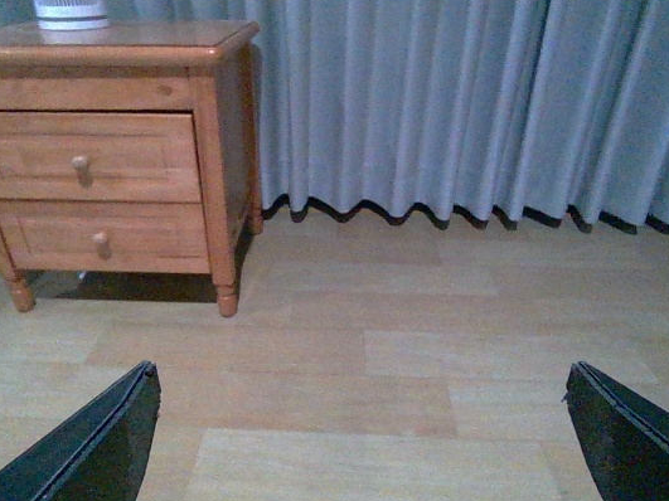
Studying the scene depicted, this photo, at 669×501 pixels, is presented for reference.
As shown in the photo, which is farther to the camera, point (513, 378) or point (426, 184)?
point (426, 184)

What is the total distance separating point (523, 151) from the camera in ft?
3.887

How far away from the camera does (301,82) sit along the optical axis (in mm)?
1137

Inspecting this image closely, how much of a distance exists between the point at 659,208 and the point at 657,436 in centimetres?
141.6

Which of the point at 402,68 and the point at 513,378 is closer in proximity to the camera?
the point at 513,378

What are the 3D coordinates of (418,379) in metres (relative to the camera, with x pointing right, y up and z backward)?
(0.146, -0.224, -0.867)

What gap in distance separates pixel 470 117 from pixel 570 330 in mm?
530

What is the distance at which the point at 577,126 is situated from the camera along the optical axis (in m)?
1.159

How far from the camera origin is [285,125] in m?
1.207

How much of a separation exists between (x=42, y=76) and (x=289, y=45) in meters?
0.510

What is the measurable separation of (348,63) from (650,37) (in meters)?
0.628

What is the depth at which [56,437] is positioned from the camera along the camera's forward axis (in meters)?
0.075

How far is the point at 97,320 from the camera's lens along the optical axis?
3.228 feet

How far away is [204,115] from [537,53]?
0.735 metres

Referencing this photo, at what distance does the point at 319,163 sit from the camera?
4.133ft

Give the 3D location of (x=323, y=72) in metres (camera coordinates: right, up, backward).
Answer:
(-0.026, 0.401, -1.144)

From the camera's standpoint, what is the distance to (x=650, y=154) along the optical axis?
1162mm

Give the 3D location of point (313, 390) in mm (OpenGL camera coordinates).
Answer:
(-36, -237, -839)

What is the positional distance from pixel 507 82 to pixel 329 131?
0.410m

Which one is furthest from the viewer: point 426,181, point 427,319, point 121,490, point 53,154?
point 426,181

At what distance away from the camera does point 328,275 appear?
115.1 centimetres

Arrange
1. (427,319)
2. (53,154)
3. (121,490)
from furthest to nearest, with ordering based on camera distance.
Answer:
(427,319), (53,154), (121,490)

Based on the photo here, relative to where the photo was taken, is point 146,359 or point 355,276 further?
point 355,276
